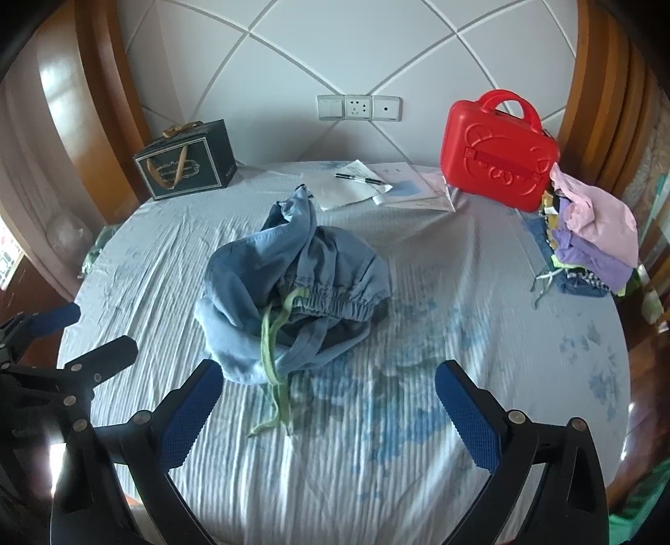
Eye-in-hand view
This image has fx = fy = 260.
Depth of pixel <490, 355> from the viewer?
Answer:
Depth: 0.330 meters.
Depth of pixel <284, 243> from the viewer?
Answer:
Depth: 0.326 meters.
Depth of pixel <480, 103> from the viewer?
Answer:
Depth: 0.368 meters.
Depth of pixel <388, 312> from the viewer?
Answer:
Depth: 0.389 meters.
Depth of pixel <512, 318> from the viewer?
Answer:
Depth: 0.360 meters.
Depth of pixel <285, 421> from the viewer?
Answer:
Depth: 0.298 meters.
